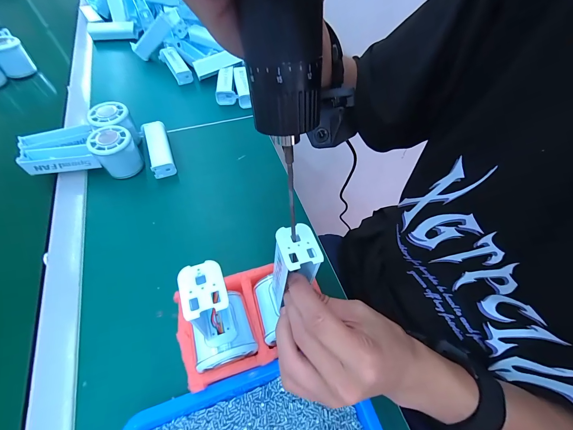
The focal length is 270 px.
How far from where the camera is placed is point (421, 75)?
0.234 m

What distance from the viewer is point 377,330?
0.618 feet

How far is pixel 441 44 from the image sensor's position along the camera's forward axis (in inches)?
8.48

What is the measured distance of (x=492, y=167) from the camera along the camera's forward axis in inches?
8.22

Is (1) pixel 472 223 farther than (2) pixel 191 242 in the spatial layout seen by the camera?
No

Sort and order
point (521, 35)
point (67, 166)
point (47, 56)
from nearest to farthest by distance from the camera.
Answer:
1. point (521, 35)
2. point (67, 166)
3. point (47, 56)

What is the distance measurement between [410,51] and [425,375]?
0.883ft

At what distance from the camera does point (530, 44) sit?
0.171 metres

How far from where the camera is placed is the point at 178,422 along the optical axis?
0.813 feet

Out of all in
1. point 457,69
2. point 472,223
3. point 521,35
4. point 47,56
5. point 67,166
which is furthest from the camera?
point 47,56

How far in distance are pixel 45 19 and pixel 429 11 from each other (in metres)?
1.741

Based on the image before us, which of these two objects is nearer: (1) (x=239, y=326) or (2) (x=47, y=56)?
(1) (x=239, y=326)

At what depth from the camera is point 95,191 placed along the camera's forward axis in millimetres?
418

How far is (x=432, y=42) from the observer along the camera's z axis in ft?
0.728

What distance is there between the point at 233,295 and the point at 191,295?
0.110 metres

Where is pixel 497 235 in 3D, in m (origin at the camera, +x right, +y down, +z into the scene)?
(0.179, 0.017, 0.228)

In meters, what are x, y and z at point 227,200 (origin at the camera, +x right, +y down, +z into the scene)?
(-0.101, -0.026, 0.463)

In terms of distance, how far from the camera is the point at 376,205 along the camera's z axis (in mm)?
514

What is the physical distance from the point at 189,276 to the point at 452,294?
0.282 m

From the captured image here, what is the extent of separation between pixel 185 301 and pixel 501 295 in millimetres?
278

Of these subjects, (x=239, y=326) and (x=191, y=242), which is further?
(x=191, y=242)

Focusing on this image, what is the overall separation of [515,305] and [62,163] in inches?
22.60

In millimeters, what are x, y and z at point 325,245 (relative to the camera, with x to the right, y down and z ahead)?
(81, 63, 558)
